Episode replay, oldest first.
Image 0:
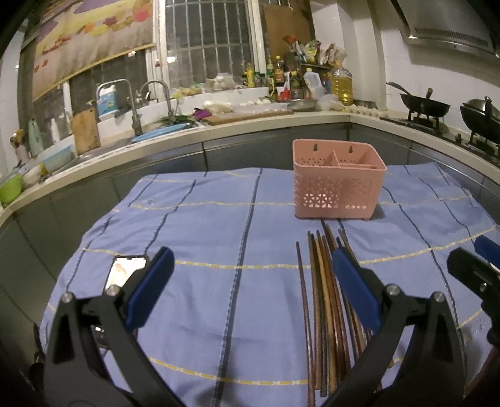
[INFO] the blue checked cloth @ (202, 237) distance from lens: 31 cm
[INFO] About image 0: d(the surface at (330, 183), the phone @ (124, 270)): 36 cm
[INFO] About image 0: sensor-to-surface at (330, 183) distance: 29 cm
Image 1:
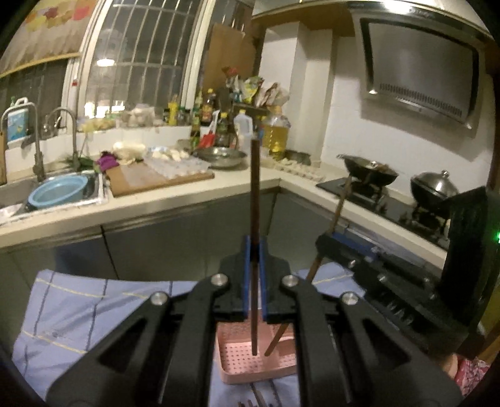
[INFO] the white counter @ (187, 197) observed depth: 58 cm
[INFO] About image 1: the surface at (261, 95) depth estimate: 108 cm
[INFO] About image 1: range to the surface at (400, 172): 90 cm
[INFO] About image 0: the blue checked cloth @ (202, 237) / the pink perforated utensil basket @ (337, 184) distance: 24 cm
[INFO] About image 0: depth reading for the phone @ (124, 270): 24 cm
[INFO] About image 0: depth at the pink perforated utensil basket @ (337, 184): 29 cm
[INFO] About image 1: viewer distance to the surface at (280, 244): 96 cm
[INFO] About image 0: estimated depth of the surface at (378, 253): 25 cm
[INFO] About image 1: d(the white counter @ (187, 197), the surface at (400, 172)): 114 cm
